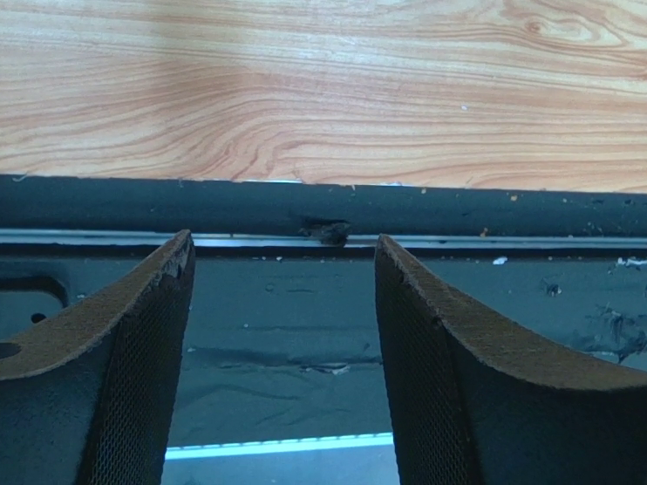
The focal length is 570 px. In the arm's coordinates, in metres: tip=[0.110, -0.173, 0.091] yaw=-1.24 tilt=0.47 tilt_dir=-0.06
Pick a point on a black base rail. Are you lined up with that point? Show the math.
Black base rail: pixel (270, 208)
Spot straight below the gripper: (243, 131)
Gap right in the image ≈ 0.013 m
Gap up in the image ≈ -0.043 m
Image right, in the arm's axes = (cos(yaw), sin(yaw)) = (cos(-1.24), sin(-1.24)) = (0.325, -0.946)
Image up, in the arm's axes = (-sin(yaw), cos(yaw)) = (0.946, 0.325)
Move = gap right * image right + gap up * image up = 0.013 * (0.325, -0.946) + (-0.043) * (0.946, 0.325) = (-0.036, -0.026) m
Target = tip + move = (0.110, -0.173) + (-0.036, -0.026) = (0.074, -0.199) m
Length of the move = sqrt((-0.036)^2 + (-0.026)^2) = 0.044 m
Lined up (within 0.02 m)? 0.044 >= 0.02, so no
